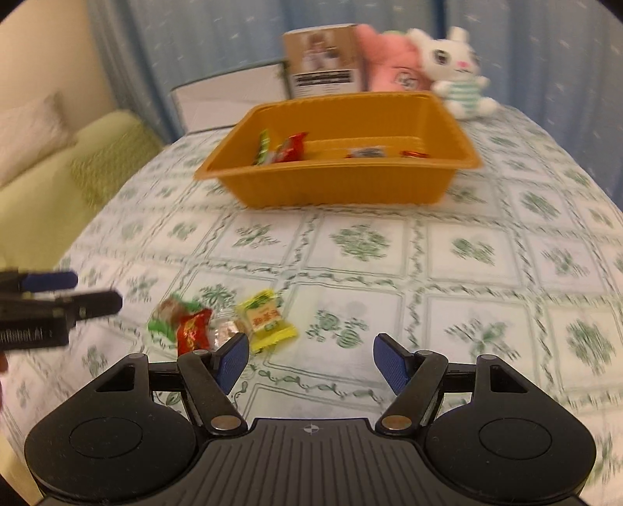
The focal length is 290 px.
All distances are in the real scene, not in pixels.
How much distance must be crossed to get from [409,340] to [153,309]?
0.215 m

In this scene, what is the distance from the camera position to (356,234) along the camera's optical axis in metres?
0.258

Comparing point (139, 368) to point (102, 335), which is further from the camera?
point (102, 335)

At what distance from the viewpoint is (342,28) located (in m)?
0.380

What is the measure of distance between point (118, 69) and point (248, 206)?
4.786 ft

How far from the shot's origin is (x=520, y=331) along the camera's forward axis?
16.2cm

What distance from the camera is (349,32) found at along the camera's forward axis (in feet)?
1.264

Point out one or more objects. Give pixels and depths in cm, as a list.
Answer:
- orange tray [343, 187]: 26.6 cm
- yellow packet [265, 319]: 19.7 cm

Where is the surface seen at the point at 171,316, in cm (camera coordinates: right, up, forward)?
(-10.8, -3.6, 20.7)

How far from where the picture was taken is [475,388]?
0.215ft

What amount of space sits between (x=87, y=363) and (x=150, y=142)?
1.227m

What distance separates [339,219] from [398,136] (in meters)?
0.199

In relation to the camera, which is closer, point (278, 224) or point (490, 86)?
point (278, 224)

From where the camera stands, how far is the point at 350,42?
399 mm

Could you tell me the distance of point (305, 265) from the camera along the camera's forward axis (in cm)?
24.3

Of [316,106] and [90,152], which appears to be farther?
[90,152]

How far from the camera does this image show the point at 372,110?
0.359 meters

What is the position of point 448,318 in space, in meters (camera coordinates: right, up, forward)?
(0.095, -0.034, 0.183)
